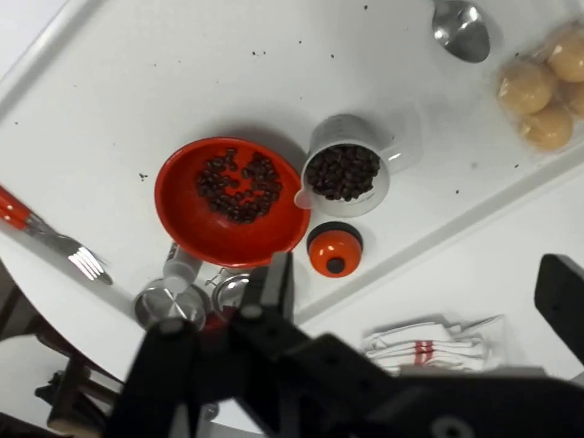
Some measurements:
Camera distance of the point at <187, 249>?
50.3 centimeters
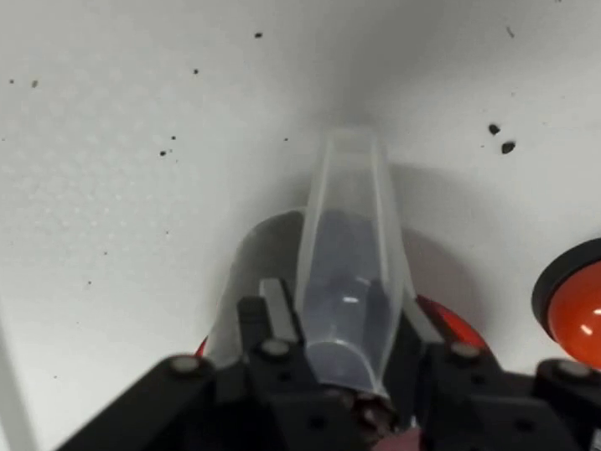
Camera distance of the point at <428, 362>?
13.0 centimeters
